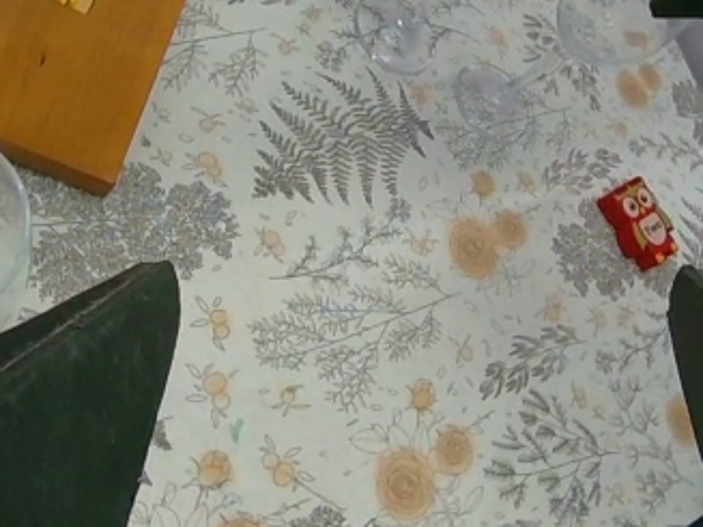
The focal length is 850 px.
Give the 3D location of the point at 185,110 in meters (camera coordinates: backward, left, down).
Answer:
(-0.512, 0.099, -0.092)

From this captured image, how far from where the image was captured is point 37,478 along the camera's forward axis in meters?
0.104

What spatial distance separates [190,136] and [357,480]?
0.727ft

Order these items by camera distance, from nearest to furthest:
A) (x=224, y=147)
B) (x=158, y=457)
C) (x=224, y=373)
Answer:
1. (x=158, y=457)
2. (x=224, y=373)
3. (x=224, y=147)

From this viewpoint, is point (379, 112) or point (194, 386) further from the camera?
point (379, 112)

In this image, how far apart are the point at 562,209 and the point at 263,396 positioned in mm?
296

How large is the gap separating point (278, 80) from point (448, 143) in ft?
0.448

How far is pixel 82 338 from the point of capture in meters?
0.115

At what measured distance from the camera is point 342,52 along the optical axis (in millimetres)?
589

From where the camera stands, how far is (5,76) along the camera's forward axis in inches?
17.42

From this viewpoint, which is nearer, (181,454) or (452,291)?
(181,454)

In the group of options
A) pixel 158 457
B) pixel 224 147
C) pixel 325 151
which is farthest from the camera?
pixel 325 151

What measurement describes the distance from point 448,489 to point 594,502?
119mm

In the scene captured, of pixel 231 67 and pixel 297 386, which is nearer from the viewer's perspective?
pixel 297 386

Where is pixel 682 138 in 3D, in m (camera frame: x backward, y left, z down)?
(-0.767, -0.314, -0.117)

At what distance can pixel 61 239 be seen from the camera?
451mm

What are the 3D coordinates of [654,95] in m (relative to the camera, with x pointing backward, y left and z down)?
(-0.768, -0.288, -0.159)

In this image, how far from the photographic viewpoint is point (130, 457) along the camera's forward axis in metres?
0.134

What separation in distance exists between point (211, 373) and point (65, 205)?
0.385ft

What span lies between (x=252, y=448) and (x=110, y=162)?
16.9 cm

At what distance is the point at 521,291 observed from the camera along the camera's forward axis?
59.9 centimetres

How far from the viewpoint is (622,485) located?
1.918ft

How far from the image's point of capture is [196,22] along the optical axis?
1.763ft
